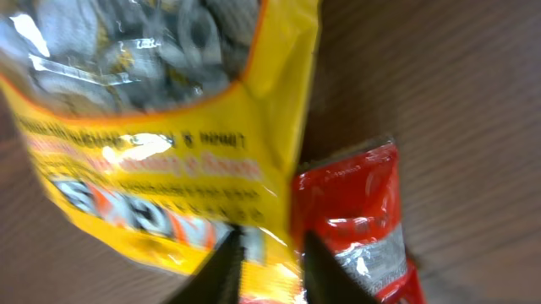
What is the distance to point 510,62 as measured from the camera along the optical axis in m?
0.10

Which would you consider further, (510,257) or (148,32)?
(510,257)

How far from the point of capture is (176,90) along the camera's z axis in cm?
7.4

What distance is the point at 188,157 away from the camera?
78 millimetres

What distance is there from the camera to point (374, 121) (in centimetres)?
10.9

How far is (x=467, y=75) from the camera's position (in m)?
0.10

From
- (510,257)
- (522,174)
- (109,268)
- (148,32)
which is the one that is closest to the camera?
(148,32)

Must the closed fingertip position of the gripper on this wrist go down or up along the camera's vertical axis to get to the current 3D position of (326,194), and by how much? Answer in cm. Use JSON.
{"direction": "up", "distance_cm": 2.0}

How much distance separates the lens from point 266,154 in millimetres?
77

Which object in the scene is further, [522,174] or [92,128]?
[522,174]

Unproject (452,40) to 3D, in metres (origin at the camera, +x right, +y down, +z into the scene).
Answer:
(0.063, -0.037, 0.093)

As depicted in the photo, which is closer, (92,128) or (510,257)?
(92,128)

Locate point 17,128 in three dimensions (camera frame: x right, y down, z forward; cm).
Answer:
(-11.2, -1.0, 12.2)

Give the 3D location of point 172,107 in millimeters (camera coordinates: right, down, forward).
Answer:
(-26, -12, 75)

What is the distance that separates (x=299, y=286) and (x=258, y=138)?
54 millimetres

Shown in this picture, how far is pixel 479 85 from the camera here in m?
0.10

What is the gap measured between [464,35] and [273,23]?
6.9 cm

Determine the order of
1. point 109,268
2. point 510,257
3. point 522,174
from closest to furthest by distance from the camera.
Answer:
point 522,174 → point 510,257 → point 109,268

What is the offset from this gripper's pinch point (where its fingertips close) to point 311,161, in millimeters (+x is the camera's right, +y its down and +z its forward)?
(19, -30, 24)

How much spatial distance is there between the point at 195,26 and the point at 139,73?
0.02 meters

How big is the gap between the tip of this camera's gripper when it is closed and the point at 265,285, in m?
0.01

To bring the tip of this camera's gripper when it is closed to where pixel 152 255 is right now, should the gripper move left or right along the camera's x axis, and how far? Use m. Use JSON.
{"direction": "left", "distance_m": 0.043}

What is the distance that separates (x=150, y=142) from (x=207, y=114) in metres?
0.02

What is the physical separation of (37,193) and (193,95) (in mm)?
125

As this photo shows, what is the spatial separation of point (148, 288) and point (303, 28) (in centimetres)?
17.9

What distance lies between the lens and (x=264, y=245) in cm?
8.7

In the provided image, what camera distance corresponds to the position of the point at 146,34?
0.07 meters
